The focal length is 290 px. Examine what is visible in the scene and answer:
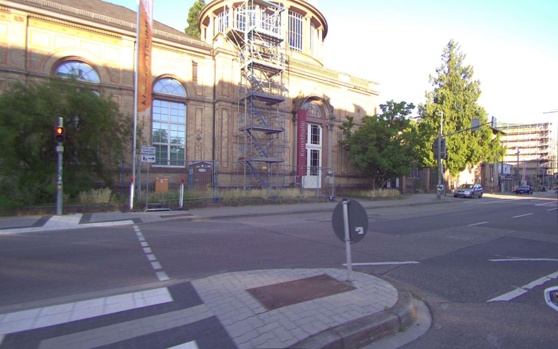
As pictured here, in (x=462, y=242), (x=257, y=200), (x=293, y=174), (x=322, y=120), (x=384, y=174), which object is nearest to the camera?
(x=462, y=242)

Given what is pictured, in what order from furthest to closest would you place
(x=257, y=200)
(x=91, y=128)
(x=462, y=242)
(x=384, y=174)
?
(x=384, y=174)
(x=257, y=200)
(x=91, y=128)
(x=462, y=242)

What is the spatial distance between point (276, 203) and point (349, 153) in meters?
10.4

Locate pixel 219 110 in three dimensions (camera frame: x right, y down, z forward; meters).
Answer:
(-4.12, -4.25, 19.25)

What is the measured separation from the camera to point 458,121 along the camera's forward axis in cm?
3682

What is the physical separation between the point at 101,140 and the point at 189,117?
6.74 m

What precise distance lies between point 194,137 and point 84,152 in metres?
6.58

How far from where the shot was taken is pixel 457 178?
4219 cm

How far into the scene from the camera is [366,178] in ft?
90.5

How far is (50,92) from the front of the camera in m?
11.3

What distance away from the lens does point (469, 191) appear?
1153 inches

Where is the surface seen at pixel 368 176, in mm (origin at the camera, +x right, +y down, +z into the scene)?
(7302, -29, 23971)

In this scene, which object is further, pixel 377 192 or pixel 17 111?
pixel 377 192

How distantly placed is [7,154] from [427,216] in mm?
16544

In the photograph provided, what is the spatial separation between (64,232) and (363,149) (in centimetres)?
2027

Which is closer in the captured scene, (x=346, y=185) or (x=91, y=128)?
(x=91, y=128)

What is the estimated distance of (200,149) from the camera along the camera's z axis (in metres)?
19.5

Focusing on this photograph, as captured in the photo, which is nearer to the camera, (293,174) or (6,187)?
(6,187)

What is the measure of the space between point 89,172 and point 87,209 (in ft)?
12.9

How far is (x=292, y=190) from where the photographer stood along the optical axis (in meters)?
18.0

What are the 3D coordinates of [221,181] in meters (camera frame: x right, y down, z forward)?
(-3.99, 0.33, 19.25)

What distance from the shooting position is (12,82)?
35.4 ft

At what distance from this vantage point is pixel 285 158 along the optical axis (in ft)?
73.1
